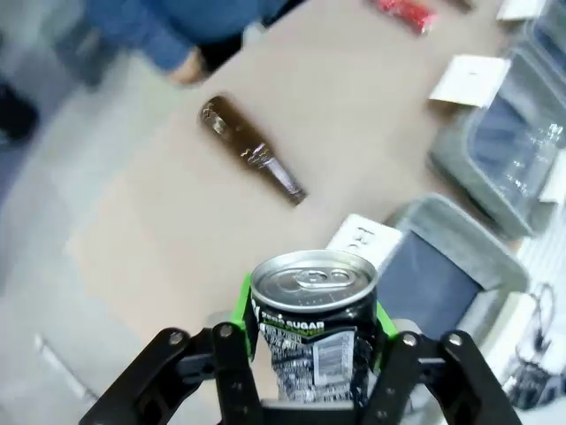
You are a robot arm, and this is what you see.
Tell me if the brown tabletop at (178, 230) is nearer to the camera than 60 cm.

Yes

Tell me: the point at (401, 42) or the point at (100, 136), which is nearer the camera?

The point at (401, 42)

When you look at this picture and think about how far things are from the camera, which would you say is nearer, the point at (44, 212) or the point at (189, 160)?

The point at (189, 160)

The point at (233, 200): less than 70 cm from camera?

Yes

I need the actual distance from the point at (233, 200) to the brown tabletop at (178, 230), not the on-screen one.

8.4 cm

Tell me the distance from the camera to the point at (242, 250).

40.9 cm

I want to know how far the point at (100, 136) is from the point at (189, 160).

110.3 cm

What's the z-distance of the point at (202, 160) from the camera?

42.0 cm

